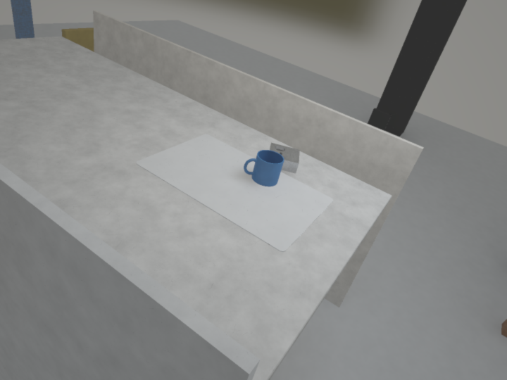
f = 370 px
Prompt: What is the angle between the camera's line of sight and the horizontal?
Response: 33°

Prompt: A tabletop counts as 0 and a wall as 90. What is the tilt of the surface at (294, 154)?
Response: 0°

